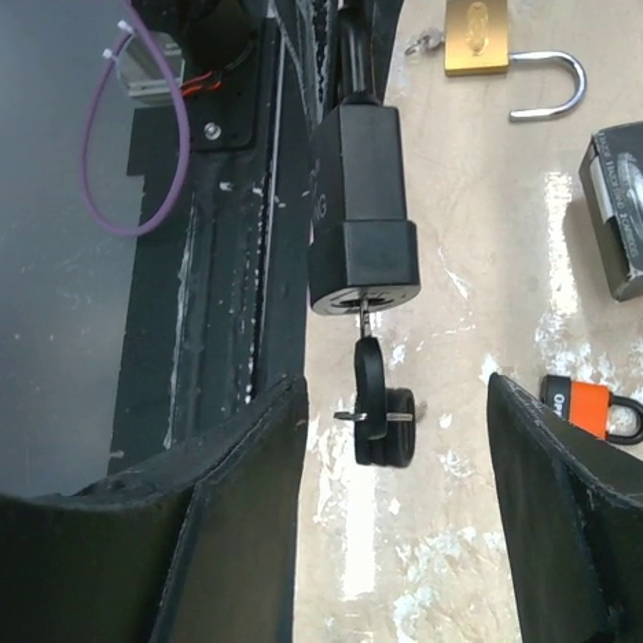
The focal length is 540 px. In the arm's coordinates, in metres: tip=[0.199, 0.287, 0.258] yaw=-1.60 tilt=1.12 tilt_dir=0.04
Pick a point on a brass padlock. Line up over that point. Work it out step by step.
Brass padlock: pixel (477, 21)
Spot straight below the gripper: (395, 386)
Error right in the image ≈ 0.032 m
Error up in the image ≈ 0.320 m
Image right, in the arm's axes = (cos(yaw), sin(yaw)) = (cos(-1.60), sin(-1.60)) = (-0.029, -1.000)
Image up, in the arm's axes = (-sin(yaw), cos(yaw)) = (1.000, -0.029)
Move = error right × image right + error up × image up = 0.032 × (-0.029, -1.000) + 0.320 × (1.000, -0.029) = (0.319, -0.041) m
Goal = tip + move = (0.199, 0.287) + (0.319, -0.041) = (0.518, 0.246) m
Length of the move = √(0.319² + (-0.041)²) = 0.322 m
Lined up before the move (within 0.02 m)? 0.322 ≥ 0.02, so no
